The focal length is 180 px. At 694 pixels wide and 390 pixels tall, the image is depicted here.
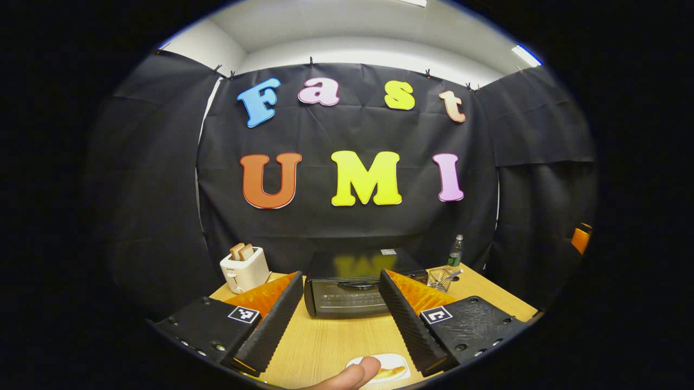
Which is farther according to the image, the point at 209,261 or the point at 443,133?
the point at 443,133

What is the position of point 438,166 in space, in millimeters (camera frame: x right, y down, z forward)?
(484, -188, 790)

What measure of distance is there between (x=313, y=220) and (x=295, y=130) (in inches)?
19.80

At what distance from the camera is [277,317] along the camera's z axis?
2.95 inches

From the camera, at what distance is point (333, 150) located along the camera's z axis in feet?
2.59

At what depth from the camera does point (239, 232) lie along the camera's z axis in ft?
2.35

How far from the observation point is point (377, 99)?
2.619 ft

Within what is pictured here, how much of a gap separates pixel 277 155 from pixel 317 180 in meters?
0.24

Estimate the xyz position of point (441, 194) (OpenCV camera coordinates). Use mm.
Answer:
(487, -22, 780)

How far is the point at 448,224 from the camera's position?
77.2 cm

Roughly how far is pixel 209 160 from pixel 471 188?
1.37 meters

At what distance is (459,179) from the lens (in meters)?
0.77

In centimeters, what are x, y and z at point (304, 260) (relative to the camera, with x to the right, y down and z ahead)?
(-18.7, 33.3, 75.3)

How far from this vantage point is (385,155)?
0.80 meters

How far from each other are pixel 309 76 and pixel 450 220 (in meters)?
1.20

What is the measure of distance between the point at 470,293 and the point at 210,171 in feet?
4.13

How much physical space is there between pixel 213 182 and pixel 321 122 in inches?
24.89

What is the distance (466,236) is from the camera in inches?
29.50

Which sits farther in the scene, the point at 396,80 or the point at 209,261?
the point at 396,80

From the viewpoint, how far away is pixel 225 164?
68.5 centimetres
